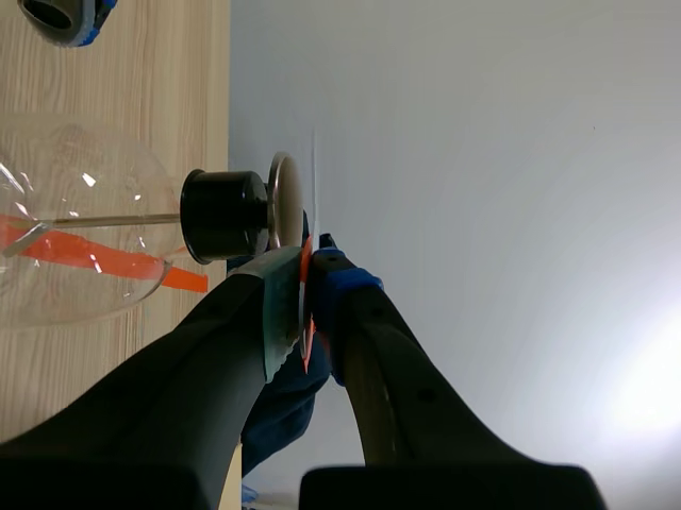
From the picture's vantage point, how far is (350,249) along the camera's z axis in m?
1.136

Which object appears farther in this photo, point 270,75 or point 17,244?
point 270,75

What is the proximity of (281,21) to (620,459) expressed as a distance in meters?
1.979

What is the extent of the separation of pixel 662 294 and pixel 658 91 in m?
0.596

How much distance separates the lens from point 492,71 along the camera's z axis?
876 millimetres

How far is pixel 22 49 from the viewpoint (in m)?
0.227

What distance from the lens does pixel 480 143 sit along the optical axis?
0.960 meters

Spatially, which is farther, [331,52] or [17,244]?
[331,52]

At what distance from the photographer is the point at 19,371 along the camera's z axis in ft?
0.704

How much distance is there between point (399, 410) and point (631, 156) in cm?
113.5

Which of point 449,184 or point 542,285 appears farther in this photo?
point 542,285

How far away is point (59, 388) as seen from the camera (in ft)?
0.789

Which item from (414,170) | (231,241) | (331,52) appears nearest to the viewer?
(231,241)

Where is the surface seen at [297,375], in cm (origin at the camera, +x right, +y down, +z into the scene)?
(-7.0, 17.3, 58.4)

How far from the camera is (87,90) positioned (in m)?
0.278

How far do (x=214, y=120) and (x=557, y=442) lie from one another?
1.738 m

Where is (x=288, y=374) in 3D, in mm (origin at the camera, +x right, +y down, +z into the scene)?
(-81, 170, 579)

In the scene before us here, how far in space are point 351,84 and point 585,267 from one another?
79.5 centimetres

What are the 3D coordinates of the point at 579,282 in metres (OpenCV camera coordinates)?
(0.653, 0.083, 1.161)

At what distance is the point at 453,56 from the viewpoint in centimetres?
86.4

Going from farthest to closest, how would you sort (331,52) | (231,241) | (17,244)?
(331,52) > (17,244) > (231,241)

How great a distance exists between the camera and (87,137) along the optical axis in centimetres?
27.6

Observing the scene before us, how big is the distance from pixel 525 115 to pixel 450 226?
316mm
